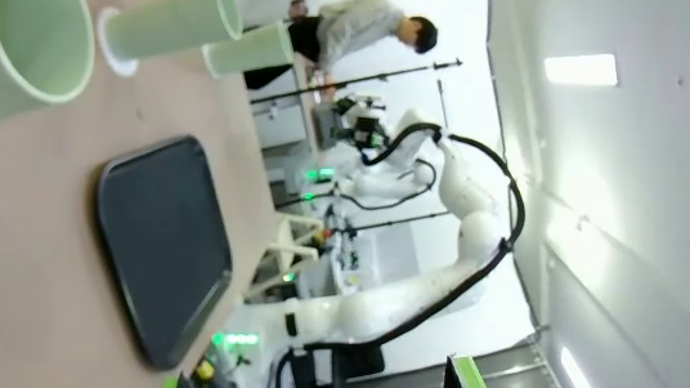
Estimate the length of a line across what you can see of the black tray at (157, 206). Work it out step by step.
Physical span ≈ 26.7 cm
Edge pixels: (141, 151), (192, 342)
Span in the image = √((192 − 141)² + (342 − 151)²) = 198 px
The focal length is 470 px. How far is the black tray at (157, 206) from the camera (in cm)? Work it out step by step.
Depth = focal length × physical span ÷ span in the image = 470 × 26.7 ÷ 198 = 63.4 cm
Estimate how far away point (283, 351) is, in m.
1.119
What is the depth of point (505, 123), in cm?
396.3
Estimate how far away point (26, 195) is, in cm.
38.0
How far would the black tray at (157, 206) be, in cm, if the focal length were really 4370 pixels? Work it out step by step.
Depth = focal length × physical span ÷ span in the image = 4370 × 26.7 ÷ 198 = 589.3 cm
